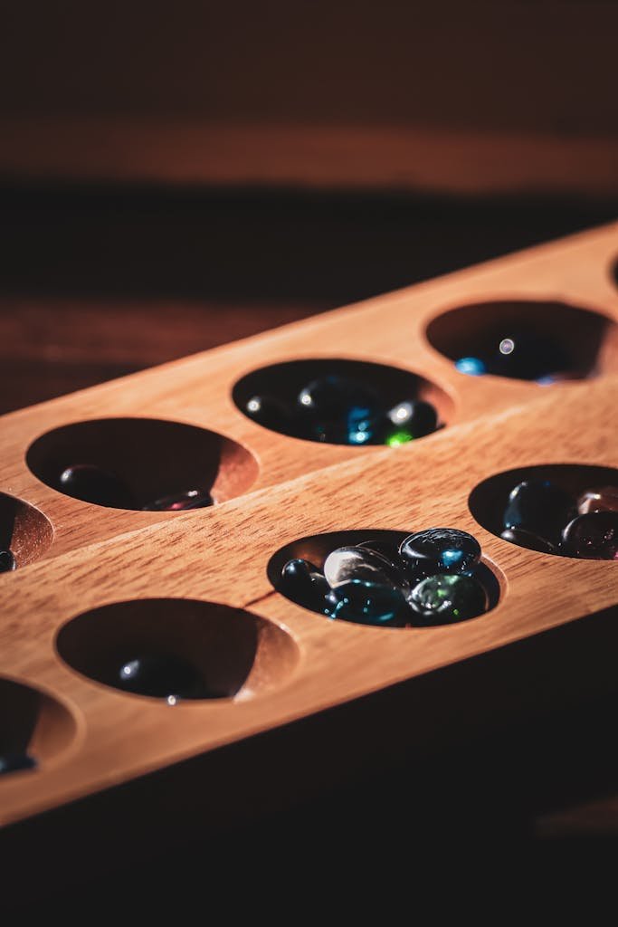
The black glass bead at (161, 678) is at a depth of 0.364 meters.
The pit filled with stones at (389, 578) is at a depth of 0.388 meters.
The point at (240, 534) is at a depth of 0.396 meters.
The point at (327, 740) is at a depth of 0.349 meters.
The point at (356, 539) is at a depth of 0.405 meters.
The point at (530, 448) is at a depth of 0.436 meters.
